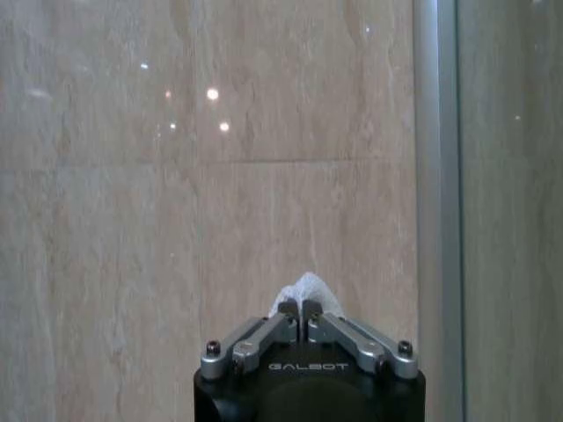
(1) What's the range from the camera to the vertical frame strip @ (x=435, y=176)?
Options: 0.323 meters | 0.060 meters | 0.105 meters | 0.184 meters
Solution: 0.323 meters
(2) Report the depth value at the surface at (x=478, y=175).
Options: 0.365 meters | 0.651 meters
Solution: 0.365 meters
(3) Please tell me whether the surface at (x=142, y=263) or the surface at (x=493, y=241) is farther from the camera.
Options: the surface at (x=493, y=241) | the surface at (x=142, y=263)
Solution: the surface at (x=493, y=241)
